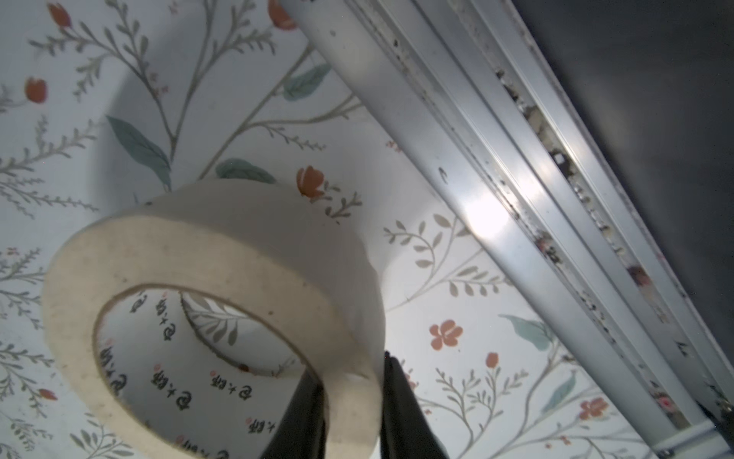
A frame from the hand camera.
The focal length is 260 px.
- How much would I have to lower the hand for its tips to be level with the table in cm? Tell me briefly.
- The tips are 3.4 cm up.
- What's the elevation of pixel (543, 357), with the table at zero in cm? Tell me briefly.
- Its height is 0.0 cm.
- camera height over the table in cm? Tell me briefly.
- The camera is at 10.7 cm.
